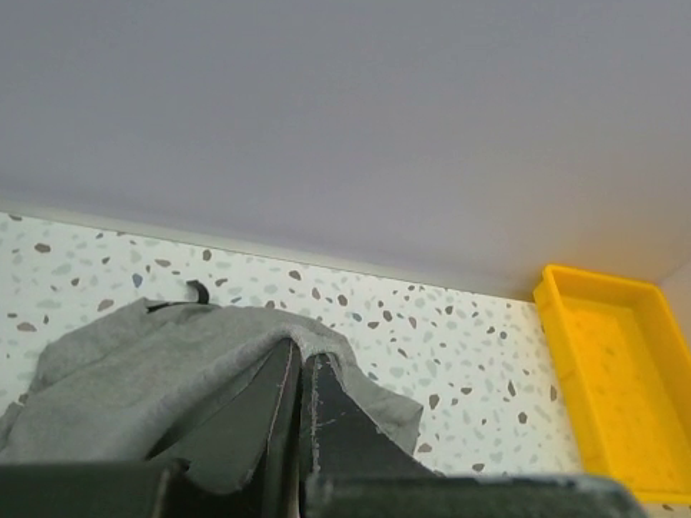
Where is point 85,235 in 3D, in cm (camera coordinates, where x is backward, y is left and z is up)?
(-72.9, 34.5, 3.1)

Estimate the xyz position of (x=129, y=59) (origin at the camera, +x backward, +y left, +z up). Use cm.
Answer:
(-58.9, 23.1, 21.3)

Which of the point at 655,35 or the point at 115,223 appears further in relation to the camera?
the point at 115,223

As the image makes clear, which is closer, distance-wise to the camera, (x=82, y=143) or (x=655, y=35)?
(x=655, y=35)

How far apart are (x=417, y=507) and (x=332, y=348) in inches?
27.35

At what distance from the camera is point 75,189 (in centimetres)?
73.2

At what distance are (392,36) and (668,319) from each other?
27.77 inches

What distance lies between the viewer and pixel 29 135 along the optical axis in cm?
65.8

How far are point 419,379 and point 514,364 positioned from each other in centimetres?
17.3

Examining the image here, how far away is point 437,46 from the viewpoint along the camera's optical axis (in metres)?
0.600

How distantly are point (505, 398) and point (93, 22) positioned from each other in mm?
705

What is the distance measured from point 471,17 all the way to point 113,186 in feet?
1.605

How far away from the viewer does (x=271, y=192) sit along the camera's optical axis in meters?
0.760

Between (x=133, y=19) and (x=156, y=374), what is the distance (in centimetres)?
39.0

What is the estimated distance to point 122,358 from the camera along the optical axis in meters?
0.649

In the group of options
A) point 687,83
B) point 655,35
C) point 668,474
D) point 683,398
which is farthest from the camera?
point 683,398

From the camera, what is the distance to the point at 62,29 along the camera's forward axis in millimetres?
558

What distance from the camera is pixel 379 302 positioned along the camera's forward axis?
0.834m

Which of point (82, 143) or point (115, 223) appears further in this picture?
point (115, 223)

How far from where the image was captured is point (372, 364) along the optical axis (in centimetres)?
76.4

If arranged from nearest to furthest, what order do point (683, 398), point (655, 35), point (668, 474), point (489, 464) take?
point (655, 35) → point (489, 464) → point (668, 474) → point (683, 398)

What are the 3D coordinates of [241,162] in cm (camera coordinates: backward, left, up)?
(-71.3, 13.4, 12.4)

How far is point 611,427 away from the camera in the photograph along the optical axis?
84.3cm
